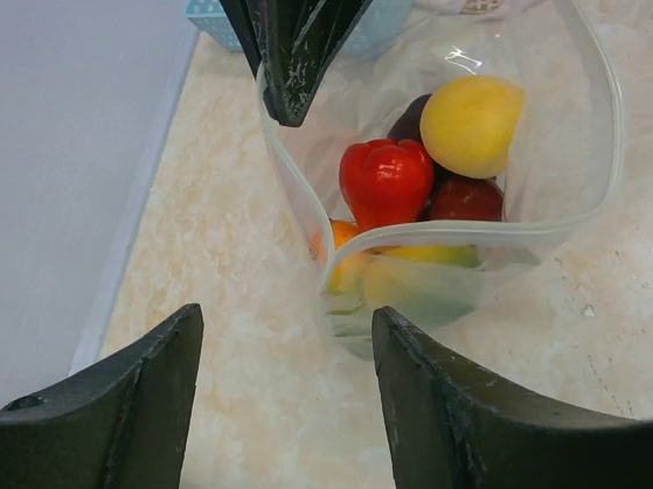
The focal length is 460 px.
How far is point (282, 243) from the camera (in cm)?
50.0
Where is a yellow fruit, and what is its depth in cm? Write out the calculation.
Position in the image: (470, 117)
Edge pixels: (455, 172), (482, 76)
Size in pixels = √((482 − 455)² + (172 − 76)²) = 100 px
True size ≈ 5.8 cm
Distance from the camera = focal length × true size ÷ size in pixels = 460 × 5.8 ÷ 100 = 26.7 cm
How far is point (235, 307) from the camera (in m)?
0.508
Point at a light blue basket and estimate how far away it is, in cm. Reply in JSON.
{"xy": [381, 23], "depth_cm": 46.4}
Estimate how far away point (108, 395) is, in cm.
7.9
